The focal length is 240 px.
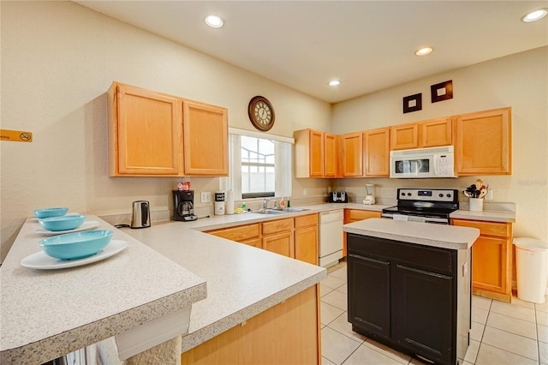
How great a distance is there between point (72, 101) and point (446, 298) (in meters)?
3.20

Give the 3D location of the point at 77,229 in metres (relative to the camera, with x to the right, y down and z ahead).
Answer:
(-1.06, 0.25, 1.32)

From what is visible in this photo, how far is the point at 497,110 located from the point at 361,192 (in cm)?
215

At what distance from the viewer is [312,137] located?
3.92 metres

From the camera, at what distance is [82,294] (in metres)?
0.55

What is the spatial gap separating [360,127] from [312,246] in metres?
2.43

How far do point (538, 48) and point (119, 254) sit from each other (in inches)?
178

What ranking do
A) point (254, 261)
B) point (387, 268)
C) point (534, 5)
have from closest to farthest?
point (254, 261) → point (387, 268) → point (534, 5)

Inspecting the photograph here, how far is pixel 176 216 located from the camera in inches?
99.1

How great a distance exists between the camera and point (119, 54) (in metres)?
2.30

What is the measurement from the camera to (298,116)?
4168 millimetres

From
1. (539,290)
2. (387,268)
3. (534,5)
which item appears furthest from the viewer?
(539,290)

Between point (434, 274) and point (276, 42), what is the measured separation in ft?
8.69

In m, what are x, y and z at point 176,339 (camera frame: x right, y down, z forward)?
(-0.22, 0.36, 0.56)

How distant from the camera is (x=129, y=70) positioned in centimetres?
236

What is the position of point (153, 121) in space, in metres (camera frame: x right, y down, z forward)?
(-1.09, -0.55, 2.21)

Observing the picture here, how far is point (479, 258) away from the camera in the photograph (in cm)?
275

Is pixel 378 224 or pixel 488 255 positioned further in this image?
pixel 488 255

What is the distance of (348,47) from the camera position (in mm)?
2838

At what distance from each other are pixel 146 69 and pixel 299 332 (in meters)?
2.69

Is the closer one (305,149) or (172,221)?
(172,221)

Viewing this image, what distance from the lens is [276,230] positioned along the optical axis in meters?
2.88

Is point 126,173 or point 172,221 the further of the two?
point 172,221
